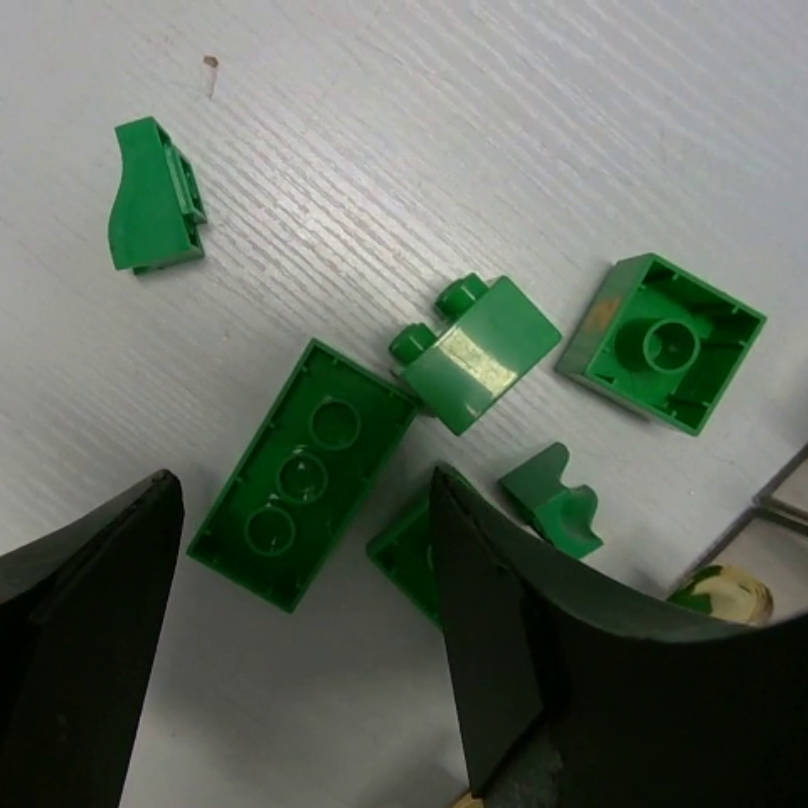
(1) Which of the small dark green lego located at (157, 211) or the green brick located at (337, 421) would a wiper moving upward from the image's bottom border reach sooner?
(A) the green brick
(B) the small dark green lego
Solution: A
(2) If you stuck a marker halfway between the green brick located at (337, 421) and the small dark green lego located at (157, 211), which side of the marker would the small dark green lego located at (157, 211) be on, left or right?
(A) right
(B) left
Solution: B
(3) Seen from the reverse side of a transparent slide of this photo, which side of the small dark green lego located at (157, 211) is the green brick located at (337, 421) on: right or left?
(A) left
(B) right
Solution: A
